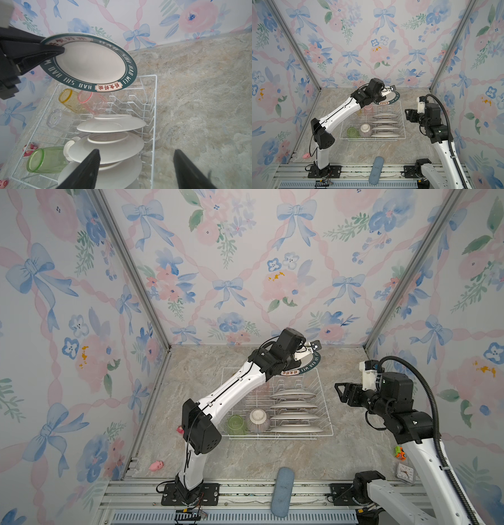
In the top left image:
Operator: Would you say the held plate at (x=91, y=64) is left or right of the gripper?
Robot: left
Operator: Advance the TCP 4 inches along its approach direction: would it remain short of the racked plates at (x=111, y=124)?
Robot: yes
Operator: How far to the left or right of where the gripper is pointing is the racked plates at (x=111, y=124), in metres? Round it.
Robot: left 0.06 metres
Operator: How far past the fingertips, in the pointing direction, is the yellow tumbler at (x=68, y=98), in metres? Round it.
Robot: approx. 0.31 metres
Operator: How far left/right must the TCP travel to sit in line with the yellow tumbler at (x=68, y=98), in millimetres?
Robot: left 261 millimetres
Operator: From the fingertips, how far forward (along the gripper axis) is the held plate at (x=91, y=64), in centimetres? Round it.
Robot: approx. 18 centimetres
